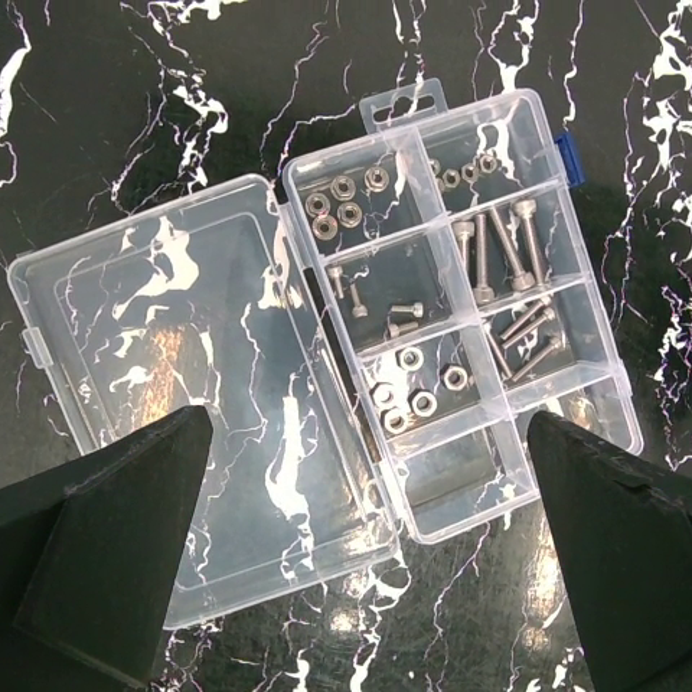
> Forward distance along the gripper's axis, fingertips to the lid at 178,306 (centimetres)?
12.3
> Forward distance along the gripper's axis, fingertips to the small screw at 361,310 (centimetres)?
13.0
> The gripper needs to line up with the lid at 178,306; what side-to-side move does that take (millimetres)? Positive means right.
-102
